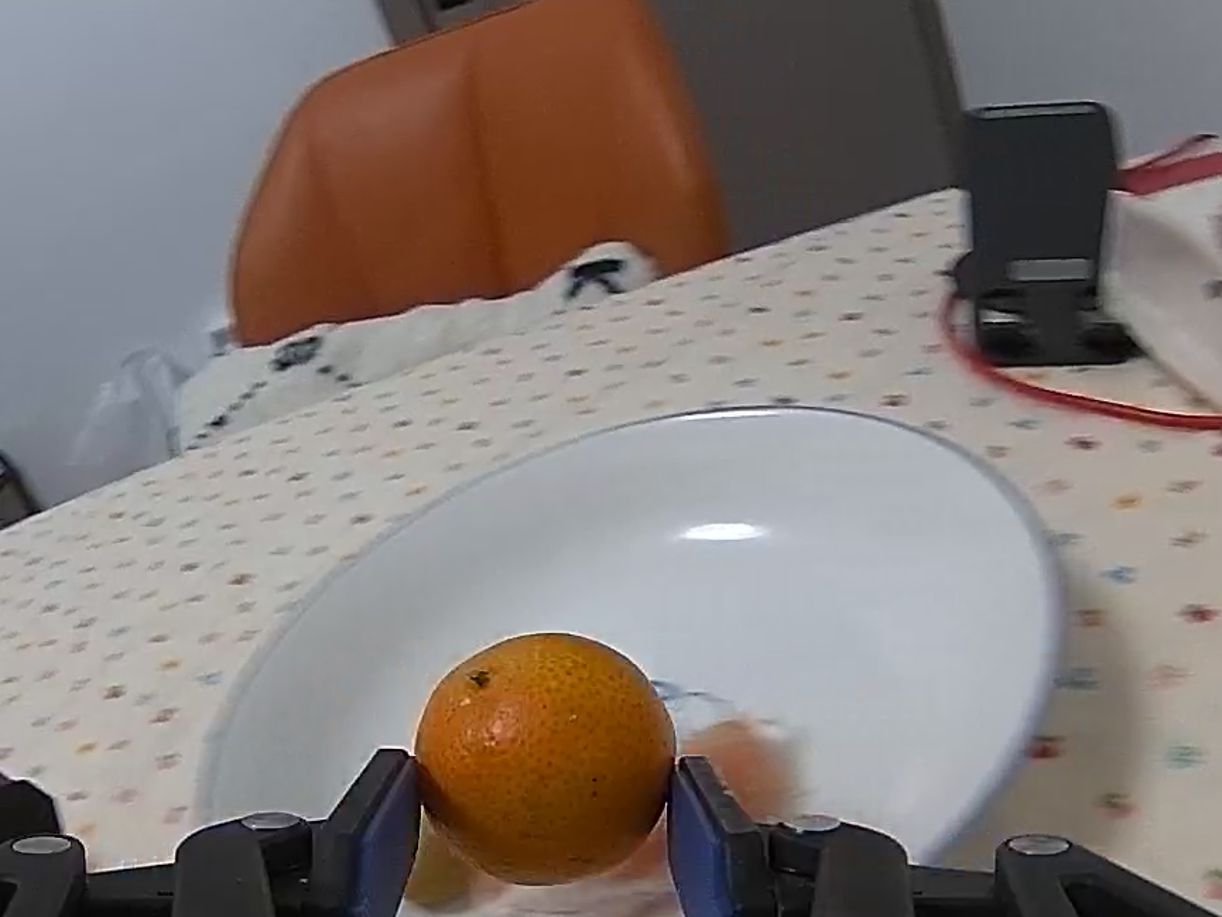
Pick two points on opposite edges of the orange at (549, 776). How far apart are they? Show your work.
True size ≈ 3.3 cm
Edge pixels: (523, 637), (569, 880)
Size in pixels = √((569 - 523)² + (880 - 637)²) = 247 px
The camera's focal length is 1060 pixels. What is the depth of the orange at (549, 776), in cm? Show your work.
Distance from the camera = focal length · true size / size in pixels = 1060 · 3.3 / 247 = 14.2 cm
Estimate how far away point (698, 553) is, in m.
0.303
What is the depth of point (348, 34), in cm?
157.7
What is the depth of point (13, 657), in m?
0.446
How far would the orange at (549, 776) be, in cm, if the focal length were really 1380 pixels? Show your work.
Distance from the camera = focal length · true size / size in pixels = 1380 · 3.3 / 247 = 18.4 cm
